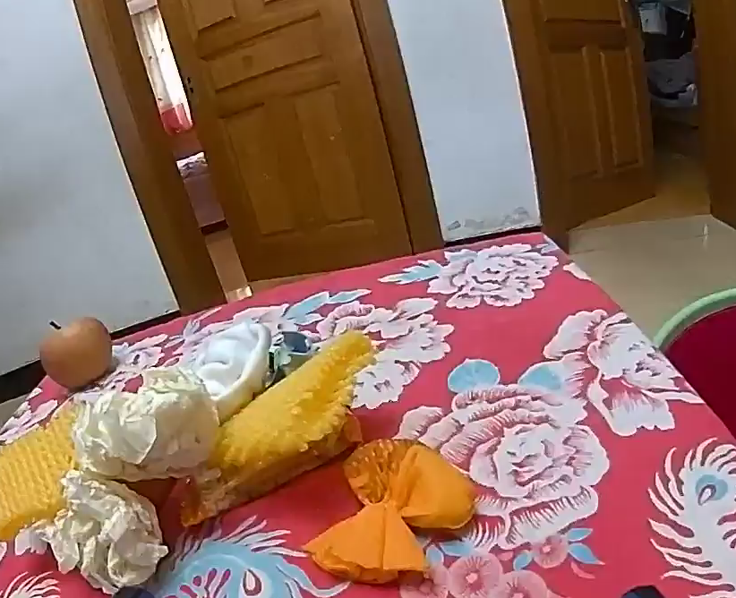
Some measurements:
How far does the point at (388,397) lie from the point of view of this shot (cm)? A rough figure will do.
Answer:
about 32 cm
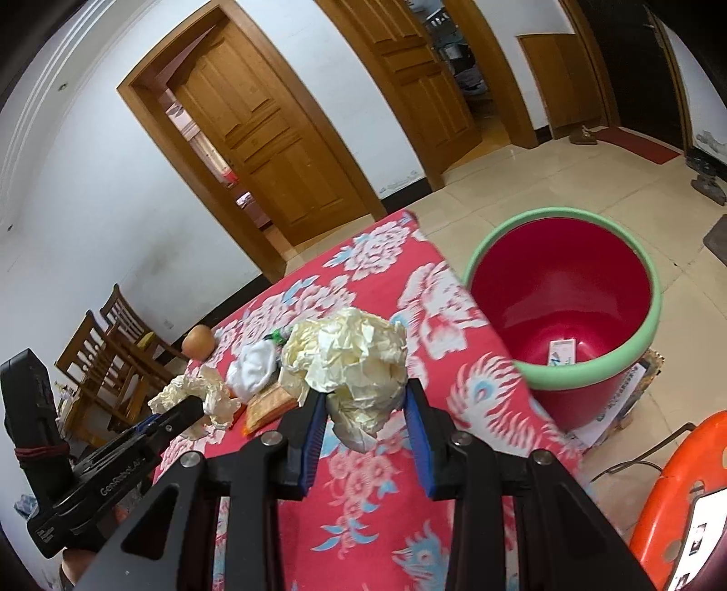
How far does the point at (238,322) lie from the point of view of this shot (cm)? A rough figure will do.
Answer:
about 52 cm
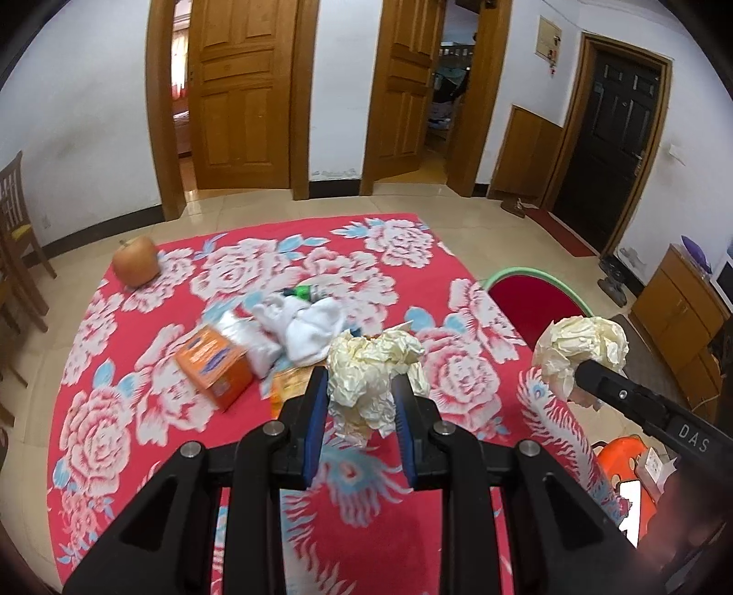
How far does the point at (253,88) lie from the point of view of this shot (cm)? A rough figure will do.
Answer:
about 132 cm
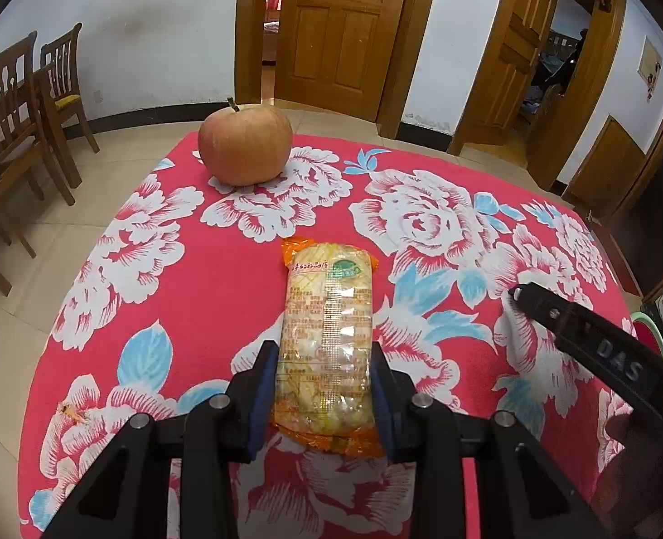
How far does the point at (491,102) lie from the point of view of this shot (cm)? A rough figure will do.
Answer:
about 155 cm
